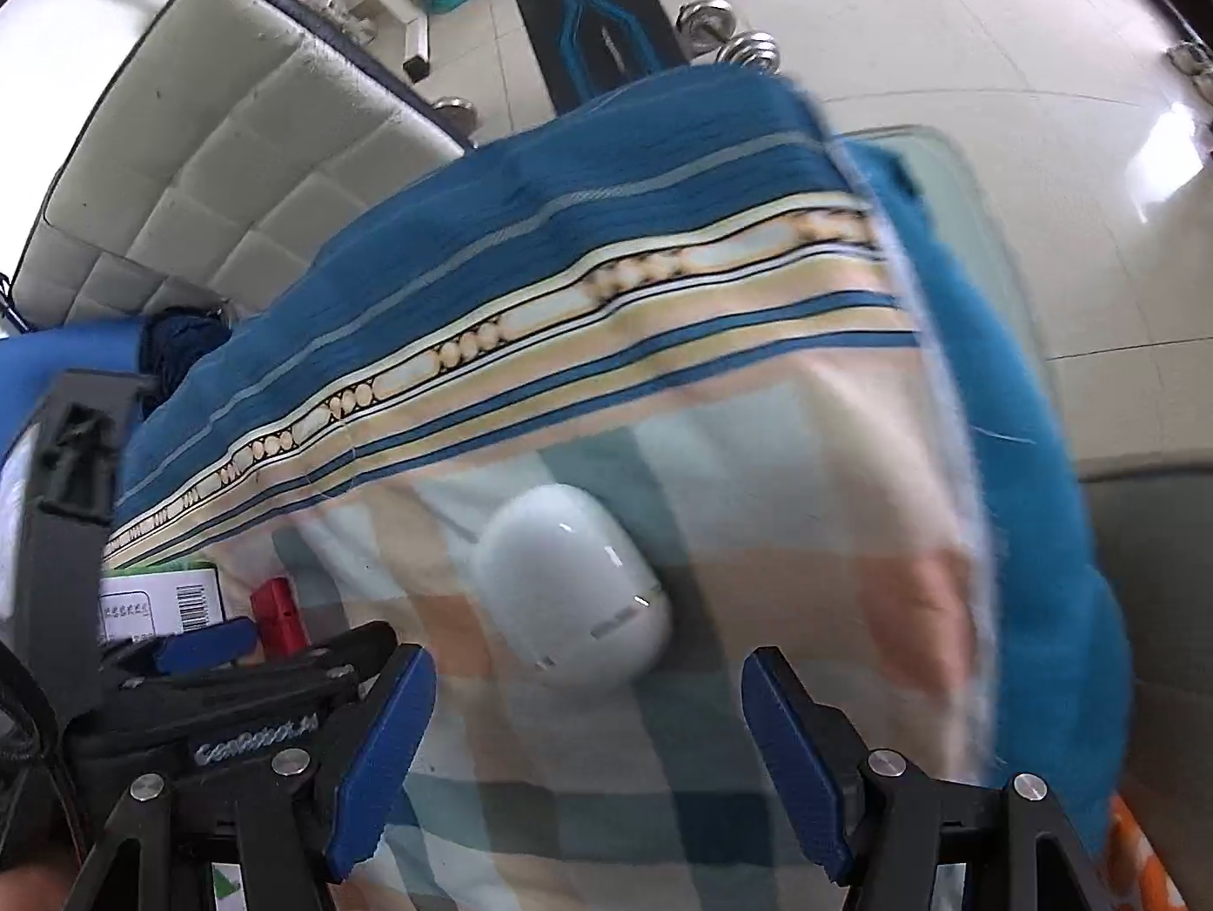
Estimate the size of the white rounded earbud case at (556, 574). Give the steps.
Physical size ~ 5.0 cm
Endpoints: (508, 503), (629, 682)
Apparent size = sqrt((629 - 508)**2 + (682 - 503)**2) = 216 px
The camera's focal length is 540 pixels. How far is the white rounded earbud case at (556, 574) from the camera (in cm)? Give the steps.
Depth = focal length * physical size / apparent size = 540 * 5.0 / 216 = 12.5 cm
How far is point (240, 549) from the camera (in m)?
0.199
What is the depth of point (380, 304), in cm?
14.2
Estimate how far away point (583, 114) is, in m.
0.113
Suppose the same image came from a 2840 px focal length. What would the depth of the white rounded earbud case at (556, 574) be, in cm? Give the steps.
Depth = focal length * physical size / apparent size = 2840 * 5.0 / 216 = 65.7 cm
